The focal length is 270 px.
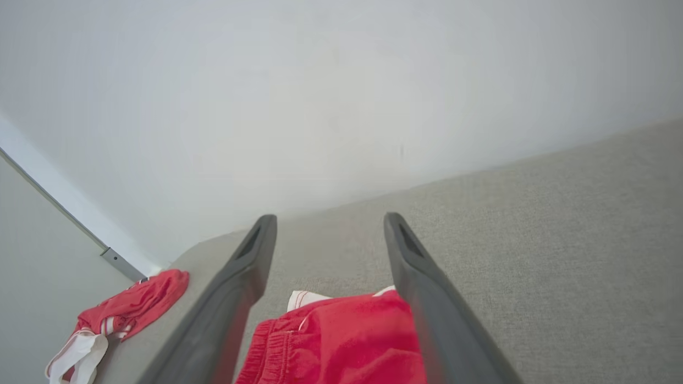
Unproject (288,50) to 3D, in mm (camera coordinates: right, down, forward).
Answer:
(-98, -261, 510)

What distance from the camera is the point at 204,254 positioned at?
0.57 metres

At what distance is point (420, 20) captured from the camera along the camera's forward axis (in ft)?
1.41

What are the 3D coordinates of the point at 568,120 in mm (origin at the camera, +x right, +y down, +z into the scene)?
(371, -117, 435)

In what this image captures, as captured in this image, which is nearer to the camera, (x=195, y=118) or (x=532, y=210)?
(x=532, y=210)

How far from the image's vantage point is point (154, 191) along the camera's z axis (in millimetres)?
843

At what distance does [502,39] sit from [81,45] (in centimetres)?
91.9

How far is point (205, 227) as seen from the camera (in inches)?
33.92

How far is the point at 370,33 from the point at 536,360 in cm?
48.3

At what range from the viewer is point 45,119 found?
0.83 metres

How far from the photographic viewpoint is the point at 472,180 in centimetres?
36.6

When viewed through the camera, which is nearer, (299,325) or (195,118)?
(299,325)

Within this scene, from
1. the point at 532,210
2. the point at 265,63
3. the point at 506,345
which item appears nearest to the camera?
the point at 506,345

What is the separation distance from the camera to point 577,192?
0.26m

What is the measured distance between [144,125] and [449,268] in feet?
2.68

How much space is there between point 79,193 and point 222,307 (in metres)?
1.32

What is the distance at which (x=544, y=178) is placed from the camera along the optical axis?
1.003 ft

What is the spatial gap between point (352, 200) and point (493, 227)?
1.279ft

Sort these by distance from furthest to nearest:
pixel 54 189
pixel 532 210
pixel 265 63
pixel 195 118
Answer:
pixel 54 189 > pixel 195 118 > pixel 265 63 > pixel 532 210

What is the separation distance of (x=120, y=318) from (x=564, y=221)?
63.9 cm

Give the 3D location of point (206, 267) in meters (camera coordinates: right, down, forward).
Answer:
(-0.257, 0.144, 0.494)

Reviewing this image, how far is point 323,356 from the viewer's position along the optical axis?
0.18m
